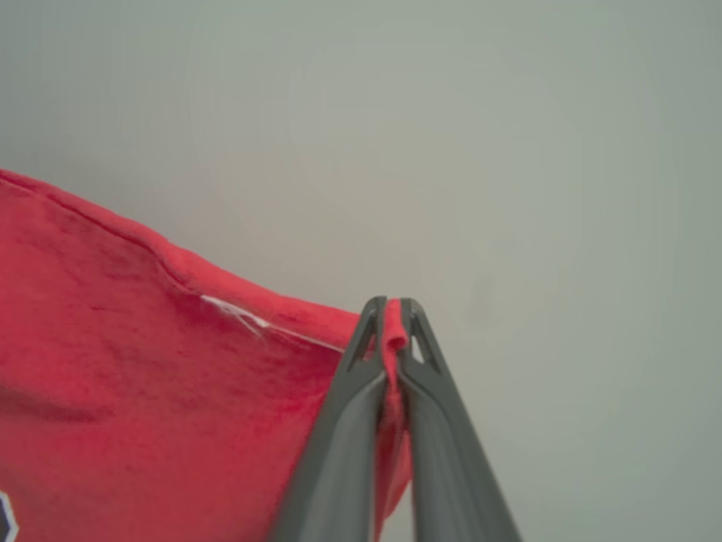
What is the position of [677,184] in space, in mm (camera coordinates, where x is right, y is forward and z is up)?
(180, 221, 49)

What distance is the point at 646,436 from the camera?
0.26m

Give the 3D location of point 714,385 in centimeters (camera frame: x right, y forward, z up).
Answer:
(22.7, 24.7, -7.4)

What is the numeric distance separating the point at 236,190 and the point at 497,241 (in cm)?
16.6

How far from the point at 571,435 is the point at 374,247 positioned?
0.603 ft

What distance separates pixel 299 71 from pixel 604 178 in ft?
0.63

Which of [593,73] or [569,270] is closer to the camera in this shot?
[593,73]

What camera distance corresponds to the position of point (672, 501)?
10.62 inches

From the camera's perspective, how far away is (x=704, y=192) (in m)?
0.22

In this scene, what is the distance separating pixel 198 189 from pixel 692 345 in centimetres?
32.5

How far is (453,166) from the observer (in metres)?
0.25

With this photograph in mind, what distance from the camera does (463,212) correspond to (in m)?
0.25

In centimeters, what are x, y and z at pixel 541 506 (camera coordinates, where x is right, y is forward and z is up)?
(12.5, 27.4, -16.4)

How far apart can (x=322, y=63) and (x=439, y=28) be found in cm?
7.1

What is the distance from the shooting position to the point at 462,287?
0.850 ft

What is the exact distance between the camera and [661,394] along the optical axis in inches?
10.08

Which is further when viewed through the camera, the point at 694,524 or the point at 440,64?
the point at 694,524

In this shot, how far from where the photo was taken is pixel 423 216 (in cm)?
25.4

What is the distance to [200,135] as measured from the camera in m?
0.26

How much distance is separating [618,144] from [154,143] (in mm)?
277

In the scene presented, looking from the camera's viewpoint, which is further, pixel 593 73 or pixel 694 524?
pixel 694 524
